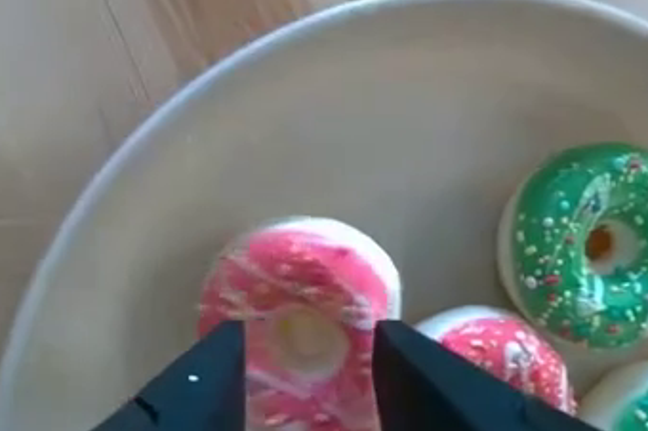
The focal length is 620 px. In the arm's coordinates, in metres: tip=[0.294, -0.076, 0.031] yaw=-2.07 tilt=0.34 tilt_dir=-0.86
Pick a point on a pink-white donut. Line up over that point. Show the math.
Pink-white donut: at (296, 317)
Going straight down, the gripper lands at: (302, 324)
Offset right in the image: about 0.000 m
Offset up in the image: about 0.001 m
Image right, in the arm's axes = (cos(yaw), sin(yaw)) = (cos(-2.07), sin(-2.07)) = (-0.479, -0.878)
Image up, in the arm's axes = (-sin(yaw), cos(yaw)) = (0.878, -0.479)
Move = offset right * image right + offset up * image up = 0.000 * (-0.479, -0.878) + 0.001 * (0.878, -0.479) = (0.001, 0.000) m
New position = tip + move = (0.294, -0.076) + (0.001, 0.000) = (0.295, -0.076) m
Distance to move = sqrt(0.001^2 + 0.000^2) = 0.001 m
Already lined up (within 0.02 m)? 0.001 < 0.02, so yes
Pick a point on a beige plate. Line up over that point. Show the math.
Beige plate: at (117, 275)
Going straight down, the gripper lands at: (302, 324)
Offset right in the image: about -0.038 m
Offset up in the image: about 0.009 m
Image right, in the arm's axes = (cos(yaw), sin(yaw)) = (cos(-2.07), sin(-2.07)) = (-0.479, -0.878)
Image up, in the arm's axes = (-sin(yaw), cos(yaw)) = (0.878, -0.479)
Move = offset right * image right + offset up * image up = -0.038 * (-0.479, -0.878) + 0.009 * (0.878, -0.479) = (0.026, 0.029) m
New position = tip + move = (0.294, -0.076) + (0.026, 0.029) = (0.320, -0.047) m
Distance to move = sqrt(0.026^2 + 0.029^2) = 0.039 m
Already lined up (within 0.02 m)? 0.039 >= 0.02, so no
